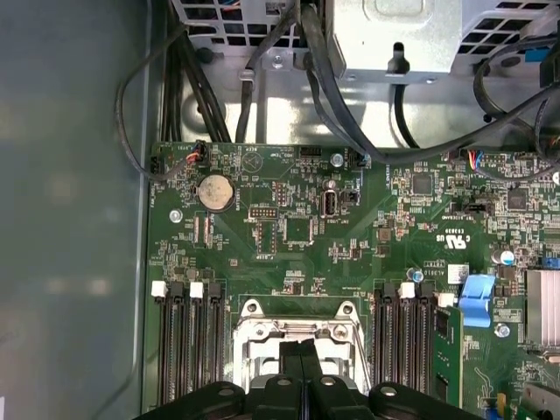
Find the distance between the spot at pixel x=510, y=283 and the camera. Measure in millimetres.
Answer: 205 mm
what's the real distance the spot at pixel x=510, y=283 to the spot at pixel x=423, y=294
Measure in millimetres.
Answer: 64 mm
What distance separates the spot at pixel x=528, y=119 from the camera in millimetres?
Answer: 208 mm
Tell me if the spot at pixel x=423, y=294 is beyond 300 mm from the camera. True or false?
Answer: false
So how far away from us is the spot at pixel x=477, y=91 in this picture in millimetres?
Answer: 197 mm
